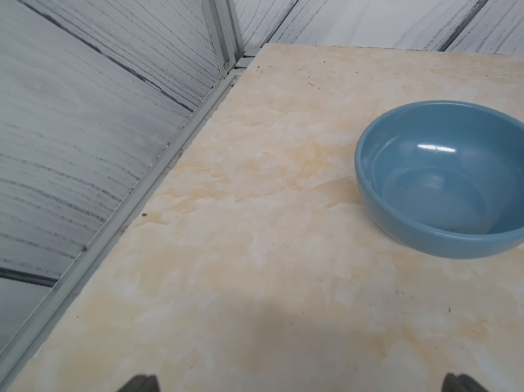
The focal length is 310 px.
| the plain blue bowl at pixel (458, 177) sideways distance from gripper | 4.8 in to the right |
| the plain blue bowl at pixel (458, 177) range from camera | 8.5 in |
